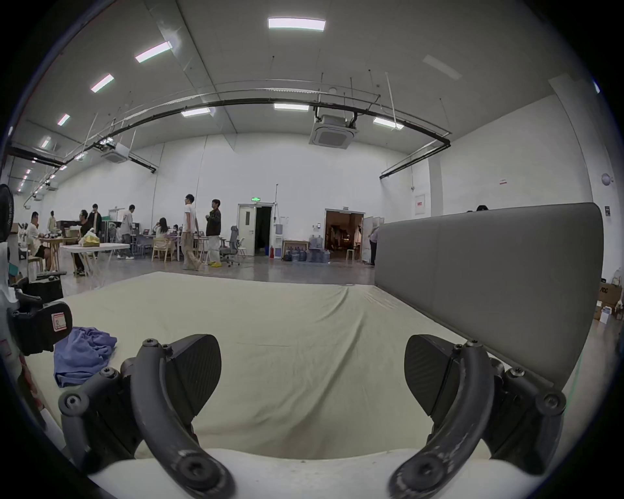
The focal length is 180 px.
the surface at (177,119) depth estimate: 185.2 inches
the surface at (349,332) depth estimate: 26.4 inches
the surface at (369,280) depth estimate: 167.3 inches
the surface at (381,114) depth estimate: 125.3 inches
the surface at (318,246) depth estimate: 272.6 inches
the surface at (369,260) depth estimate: 266.5 inches
